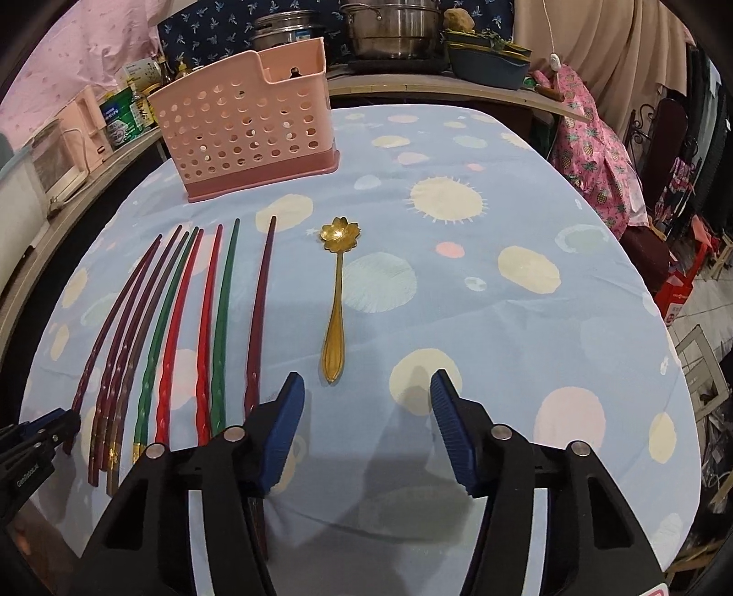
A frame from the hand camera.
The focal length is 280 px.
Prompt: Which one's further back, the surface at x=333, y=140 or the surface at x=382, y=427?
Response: The surface at x=333, y=140.

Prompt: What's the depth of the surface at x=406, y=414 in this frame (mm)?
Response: 125 millimetres.

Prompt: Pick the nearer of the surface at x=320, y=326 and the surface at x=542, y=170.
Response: The surface at x=320, y=326.

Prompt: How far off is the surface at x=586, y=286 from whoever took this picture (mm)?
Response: 158 millimetres.

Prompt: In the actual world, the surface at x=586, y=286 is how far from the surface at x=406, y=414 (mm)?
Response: 155 millimetres.

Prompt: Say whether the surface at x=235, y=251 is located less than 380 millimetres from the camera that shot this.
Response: Yep.

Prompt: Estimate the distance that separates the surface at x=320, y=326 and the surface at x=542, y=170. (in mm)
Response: 306 millimetres.

